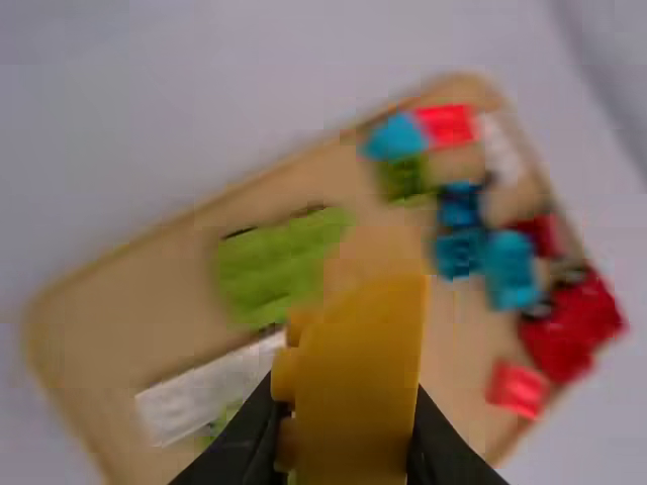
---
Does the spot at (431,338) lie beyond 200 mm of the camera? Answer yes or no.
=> Yes.
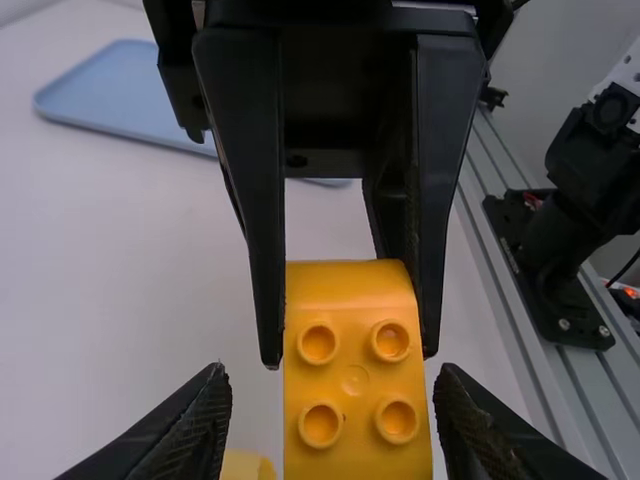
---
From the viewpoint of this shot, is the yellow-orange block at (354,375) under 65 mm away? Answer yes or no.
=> No.
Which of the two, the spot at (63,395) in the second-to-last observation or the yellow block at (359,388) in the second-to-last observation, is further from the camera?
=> The spot at (63,395) in the second-to-last observation.
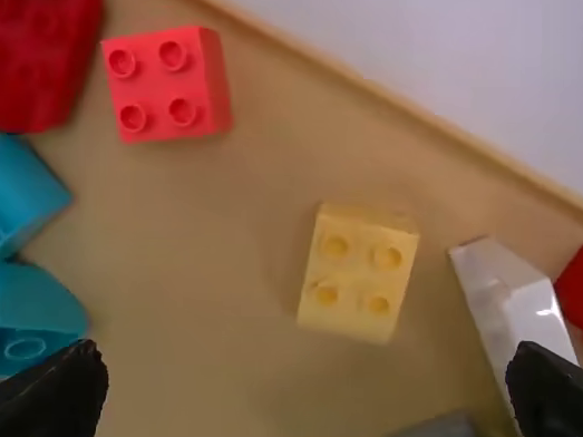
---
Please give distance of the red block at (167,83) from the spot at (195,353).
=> 110 mm.
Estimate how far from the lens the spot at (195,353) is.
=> 183 mm.
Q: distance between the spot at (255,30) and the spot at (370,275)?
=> 88 mm.
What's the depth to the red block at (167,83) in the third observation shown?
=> 132 mm.
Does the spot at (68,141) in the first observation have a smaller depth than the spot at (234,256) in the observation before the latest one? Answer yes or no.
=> Yes.
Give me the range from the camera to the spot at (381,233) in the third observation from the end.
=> 309 mm.
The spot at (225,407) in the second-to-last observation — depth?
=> 91 mm.
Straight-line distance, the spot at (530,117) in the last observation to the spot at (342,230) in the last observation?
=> 70 mm.
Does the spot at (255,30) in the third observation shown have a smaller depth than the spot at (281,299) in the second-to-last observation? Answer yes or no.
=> No.
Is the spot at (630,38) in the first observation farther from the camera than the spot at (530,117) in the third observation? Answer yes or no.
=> Yes.
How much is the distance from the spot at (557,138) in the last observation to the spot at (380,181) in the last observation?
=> 58 mm.
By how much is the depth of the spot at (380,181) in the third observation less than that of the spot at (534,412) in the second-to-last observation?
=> 172 mm.
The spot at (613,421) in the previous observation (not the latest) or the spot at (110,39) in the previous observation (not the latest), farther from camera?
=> The spot at (110,39) in the previous observation (not the latest).
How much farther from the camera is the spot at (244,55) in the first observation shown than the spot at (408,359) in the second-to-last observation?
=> 214 mm.
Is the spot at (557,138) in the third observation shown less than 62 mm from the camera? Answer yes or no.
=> No.
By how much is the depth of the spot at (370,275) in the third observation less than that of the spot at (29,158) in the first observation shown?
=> 106 mm.
